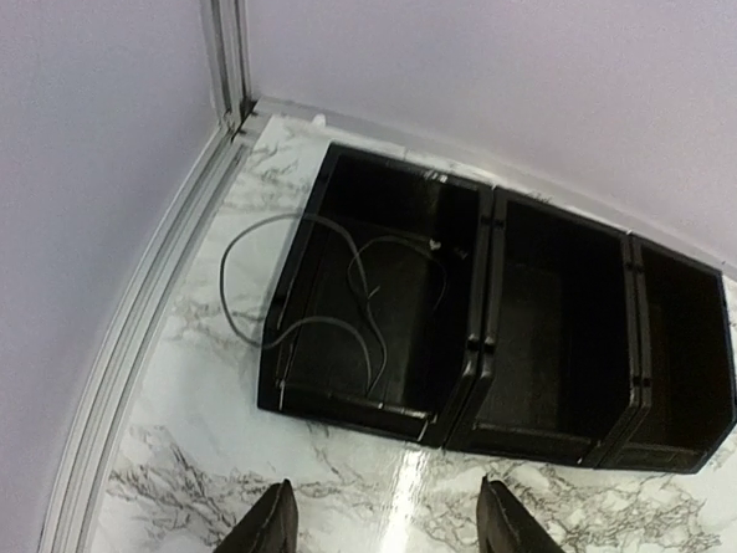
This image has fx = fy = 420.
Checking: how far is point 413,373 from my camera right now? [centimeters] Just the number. 30.1
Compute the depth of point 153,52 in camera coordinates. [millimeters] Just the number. 274
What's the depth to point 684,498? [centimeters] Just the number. 27.3
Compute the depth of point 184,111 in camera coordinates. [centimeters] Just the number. 35.7
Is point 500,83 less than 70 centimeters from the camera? yes
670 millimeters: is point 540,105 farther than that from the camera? no
